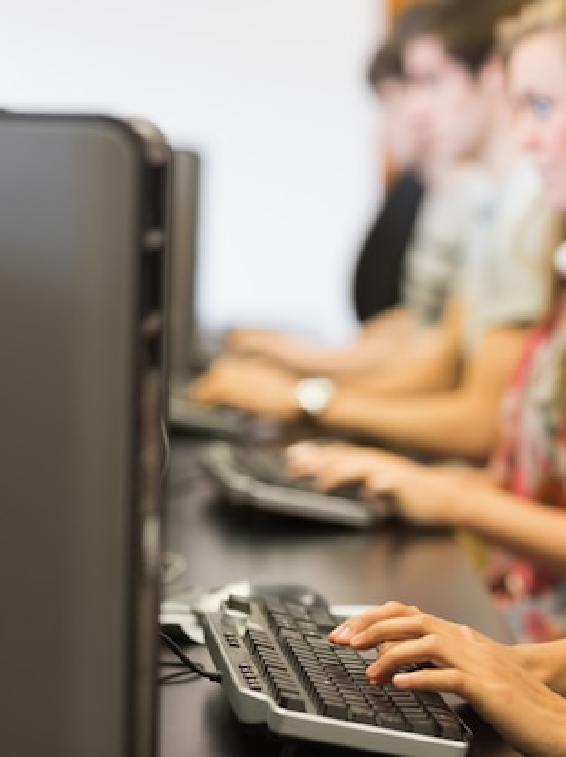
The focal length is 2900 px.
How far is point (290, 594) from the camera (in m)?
2.616
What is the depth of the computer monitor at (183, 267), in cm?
408.0
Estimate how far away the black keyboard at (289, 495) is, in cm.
316.8
